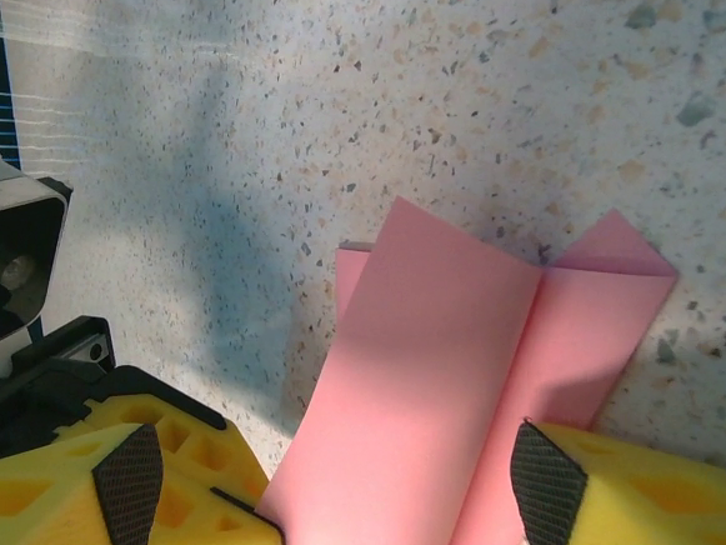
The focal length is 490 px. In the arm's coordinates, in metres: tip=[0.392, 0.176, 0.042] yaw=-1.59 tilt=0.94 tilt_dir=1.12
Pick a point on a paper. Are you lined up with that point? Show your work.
Paper: pixel (370, 483)
Going straight down, the gripper lands at: (386, 427)
Gap right in the picture ≈ -0.004 m
Gap up in the picture ≈ -0.013 m
Picture right, in the arm's axes = (cos(yaw), sin(yaw)) = (cos(-1.59), sin(-1.59)) = (-0.019, -1.000)
Picture up, in the arm's axes = (-sin(yaw), cos(yaw)) = (1.000, -0.019)
Move = gap right × picture right + gap up × picture up = -0.004 × (-0.019, -1.000) + (-0.013) × (1.000, -0.019) = (-0.013, 0.004) m
New position = tip + move = (0.392, 0.176) + (-0.013, 0.004) = (0.379, 0.180) m
Distance to move = √((-0.013)² + 0.004²) = 0.014 m
Lined up (within 0.02 m)? 0.014 < 0.02, so yes
